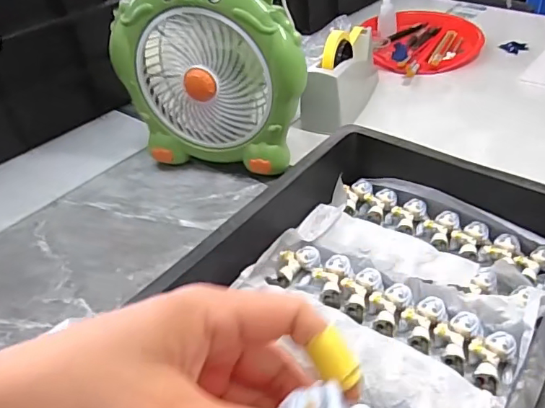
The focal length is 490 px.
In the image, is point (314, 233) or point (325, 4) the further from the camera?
point (325, 4)

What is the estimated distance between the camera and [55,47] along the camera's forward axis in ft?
2.42

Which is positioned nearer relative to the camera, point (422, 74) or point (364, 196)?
point (364, 196)

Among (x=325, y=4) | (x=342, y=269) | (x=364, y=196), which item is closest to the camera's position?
(x=342, y=269)

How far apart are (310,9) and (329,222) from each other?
0.62 m

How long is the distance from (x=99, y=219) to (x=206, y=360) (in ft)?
1.73

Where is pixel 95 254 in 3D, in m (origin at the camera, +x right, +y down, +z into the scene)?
(-0.208, 0.060, 0.613)

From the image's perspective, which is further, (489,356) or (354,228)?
(354,228)

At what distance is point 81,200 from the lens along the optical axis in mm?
689

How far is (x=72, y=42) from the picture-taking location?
0.75m

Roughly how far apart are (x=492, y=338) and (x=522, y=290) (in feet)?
0.21

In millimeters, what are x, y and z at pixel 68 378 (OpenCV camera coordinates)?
(-59, 51, 151)

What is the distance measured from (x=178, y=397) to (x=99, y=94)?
75.7 centimetres

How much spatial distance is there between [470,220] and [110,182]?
1.583 ft

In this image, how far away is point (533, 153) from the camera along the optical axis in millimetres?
657

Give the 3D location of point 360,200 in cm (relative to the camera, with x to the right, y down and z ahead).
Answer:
(10.9, -0.4, 58.8)

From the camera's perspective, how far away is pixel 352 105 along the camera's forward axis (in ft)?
2.46

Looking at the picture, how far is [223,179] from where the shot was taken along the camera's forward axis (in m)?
0.69

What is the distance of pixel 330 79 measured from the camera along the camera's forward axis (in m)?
0.70

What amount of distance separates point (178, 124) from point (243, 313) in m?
0.53

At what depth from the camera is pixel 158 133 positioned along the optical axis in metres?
0.69

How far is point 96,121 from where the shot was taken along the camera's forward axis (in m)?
0.86

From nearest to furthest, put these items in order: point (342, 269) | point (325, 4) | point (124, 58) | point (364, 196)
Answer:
point (342, 269) → point (364, 196) → point (124, 58) → point (325, 4)
